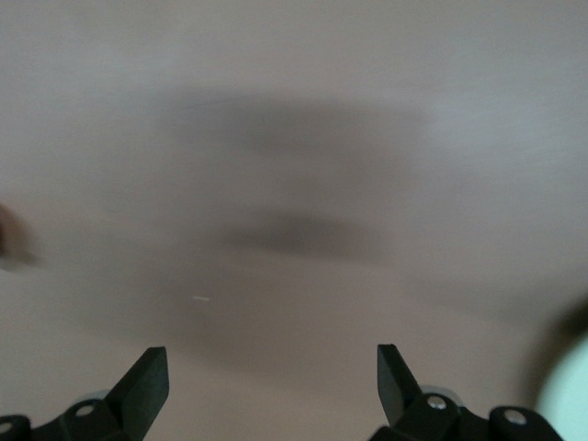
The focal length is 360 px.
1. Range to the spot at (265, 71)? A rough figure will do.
27 centimeters.
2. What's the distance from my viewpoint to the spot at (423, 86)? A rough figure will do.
25 centimeters.
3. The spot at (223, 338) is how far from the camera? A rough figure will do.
34 centimeters.
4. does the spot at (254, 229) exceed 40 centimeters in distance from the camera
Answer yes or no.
No.
